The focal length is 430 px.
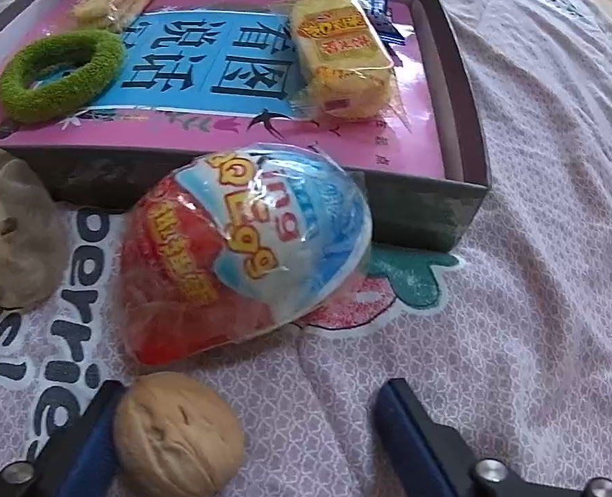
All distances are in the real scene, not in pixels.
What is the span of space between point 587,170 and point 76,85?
0.267 metres

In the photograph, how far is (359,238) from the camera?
0.115 m

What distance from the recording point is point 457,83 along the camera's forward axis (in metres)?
0.185

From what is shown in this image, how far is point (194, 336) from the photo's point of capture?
0.105 meters

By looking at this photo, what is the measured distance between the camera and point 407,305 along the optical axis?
0.142m

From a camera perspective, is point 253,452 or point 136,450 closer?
point 136,450

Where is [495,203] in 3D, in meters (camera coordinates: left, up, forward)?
(-0.082, 0.020, 0.169)

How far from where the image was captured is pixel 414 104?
0.202 meters

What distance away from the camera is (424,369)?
127 mm

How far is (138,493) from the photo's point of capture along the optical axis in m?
0.094

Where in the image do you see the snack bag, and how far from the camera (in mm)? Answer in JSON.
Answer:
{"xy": [246, 256], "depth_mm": 98}

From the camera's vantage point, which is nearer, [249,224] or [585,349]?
[249,224]

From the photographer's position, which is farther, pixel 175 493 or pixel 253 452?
pixel 253 452

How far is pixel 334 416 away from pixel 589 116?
251mm

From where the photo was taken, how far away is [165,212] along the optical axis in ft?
0.325

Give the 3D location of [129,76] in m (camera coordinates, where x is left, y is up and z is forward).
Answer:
(0.095, 0.097, 0.206)

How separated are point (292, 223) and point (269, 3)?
0.772 feet

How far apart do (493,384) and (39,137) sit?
0.227 meters
